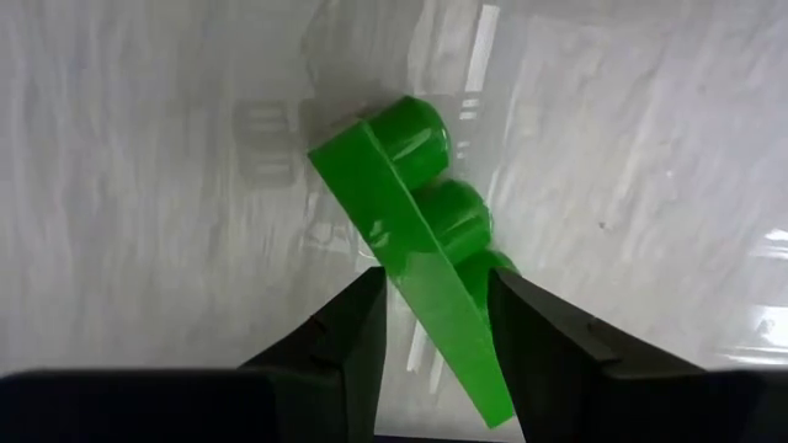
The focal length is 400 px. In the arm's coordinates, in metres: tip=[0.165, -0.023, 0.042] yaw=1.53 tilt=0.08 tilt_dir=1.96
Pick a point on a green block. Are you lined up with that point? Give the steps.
Green block: pixel (420, 215)
Where the gripper would land: (424, 263)
Gap right in the picture ~ -0.002 m
Gap up in the picture ~ 0.016 m
Picture right, in the arm's axes = (cos(yaw), sin(yaw)) = (cos(1.53), sin(1.53)) = (0.041, 0.999)
Picture up, in the arm's axes = (-sin(yaw), cos(yaw)) = (-0.999, 0.041)
Move = gap right * picture right + gap up * picture up = -0.002 * (0.041, 0.999) + 0.016 * (-0.999, 0.041) = (-0.016, -0.001) m
New position = tip + move = (0.165, -0.023) + (-0.016, -0.001) = (0.149, -0.024) m
Distance to move = sqrt((-0.016)**2 + (-0.001)**2) = 0.016 m
Lined up (within 0.02 m)? 0.016 < 0.02, so yes
